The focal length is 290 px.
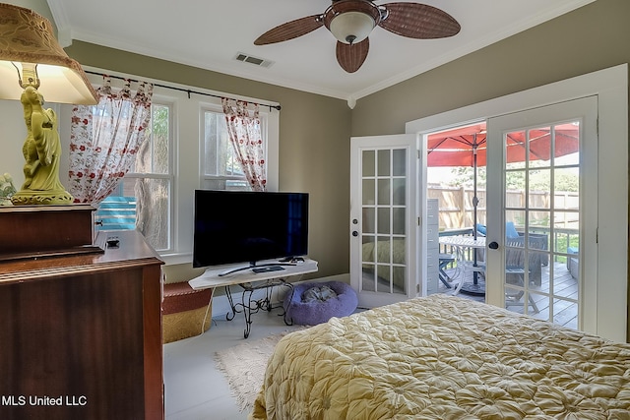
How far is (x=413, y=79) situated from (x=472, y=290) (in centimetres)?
297

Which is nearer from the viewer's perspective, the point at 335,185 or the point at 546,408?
the point at 546,408

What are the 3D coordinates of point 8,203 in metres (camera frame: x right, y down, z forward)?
(-1.11, -0.03, 1.05)

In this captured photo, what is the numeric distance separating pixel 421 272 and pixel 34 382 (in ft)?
10.4

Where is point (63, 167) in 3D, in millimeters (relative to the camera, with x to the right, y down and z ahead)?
(-2118, -356, 2434)

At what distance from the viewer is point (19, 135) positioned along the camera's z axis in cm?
163

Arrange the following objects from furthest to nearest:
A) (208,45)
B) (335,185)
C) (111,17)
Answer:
(335,185), (208,45), (111,17)

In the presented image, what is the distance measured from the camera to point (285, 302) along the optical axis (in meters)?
3.15

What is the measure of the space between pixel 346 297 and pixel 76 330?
2.67m

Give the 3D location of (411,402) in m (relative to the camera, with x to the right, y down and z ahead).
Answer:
(0.28, 0.56, 0.85)

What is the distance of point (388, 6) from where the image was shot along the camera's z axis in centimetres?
164

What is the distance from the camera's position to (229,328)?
9.57 feet

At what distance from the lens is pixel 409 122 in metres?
3.23

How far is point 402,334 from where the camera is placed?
127cm

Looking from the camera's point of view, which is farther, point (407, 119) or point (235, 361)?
point (407, 119)

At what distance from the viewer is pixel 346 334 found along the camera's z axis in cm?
125

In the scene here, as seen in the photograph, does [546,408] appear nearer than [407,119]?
Yes

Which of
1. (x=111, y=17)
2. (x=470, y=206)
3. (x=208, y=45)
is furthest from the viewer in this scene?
(x=470, y=206)

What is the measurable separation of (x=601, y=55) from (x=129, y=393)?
3.11 m

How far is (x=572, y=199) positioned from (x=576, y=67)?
94cm

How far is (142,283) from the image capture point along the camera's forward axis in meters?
0.78

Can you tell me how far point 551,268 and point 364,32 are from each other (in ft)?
7.17

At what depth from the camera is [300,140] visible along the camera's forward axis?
3.62 metres
